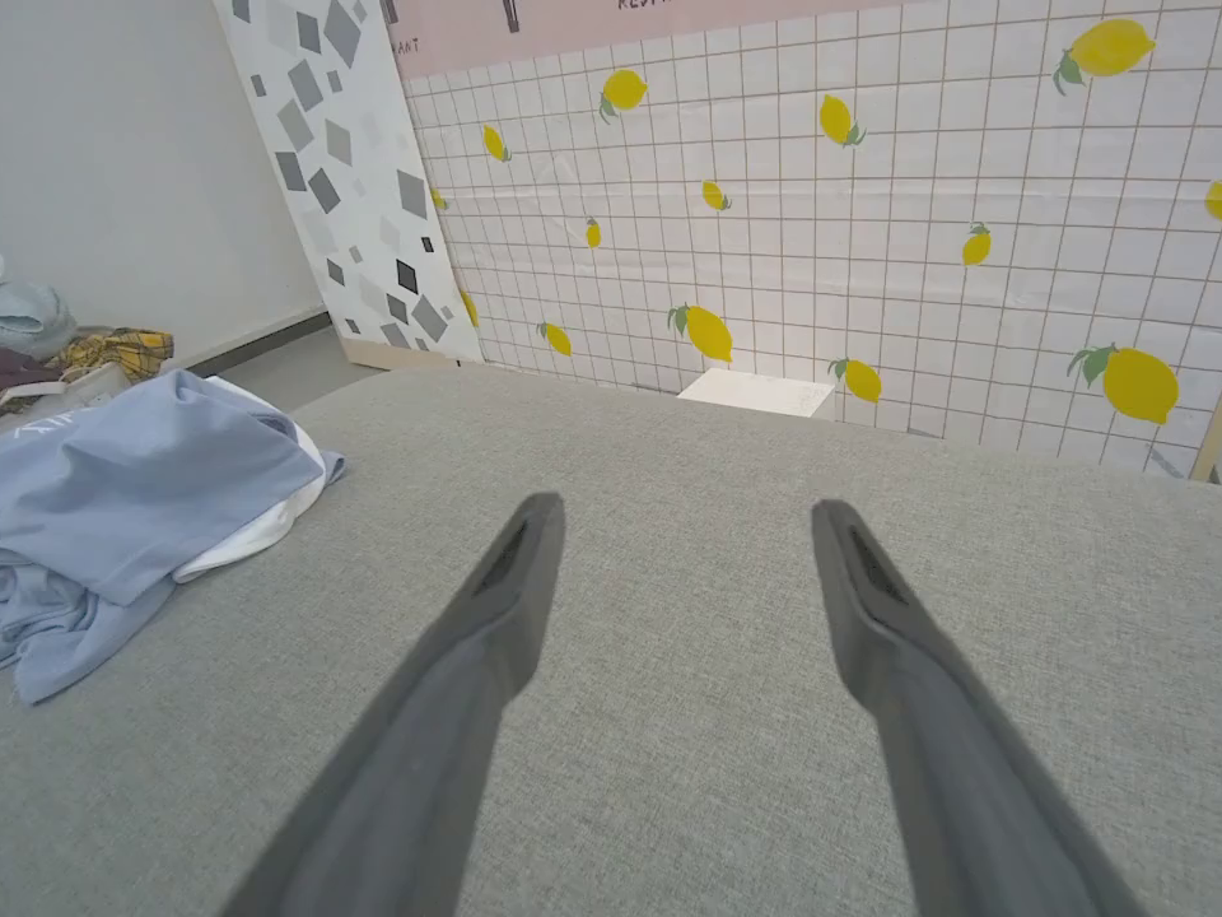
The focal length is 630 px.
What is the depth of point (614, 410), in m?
0.487
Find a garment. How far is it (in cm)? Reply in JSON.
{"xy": [124, 482], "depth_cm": 33.0}
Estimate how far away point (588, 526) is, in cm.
35.2
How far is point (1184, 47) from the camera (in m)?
0.584
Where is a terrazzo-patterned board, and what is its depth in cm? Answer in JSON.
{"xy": [927, 205], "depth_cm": 77.4}
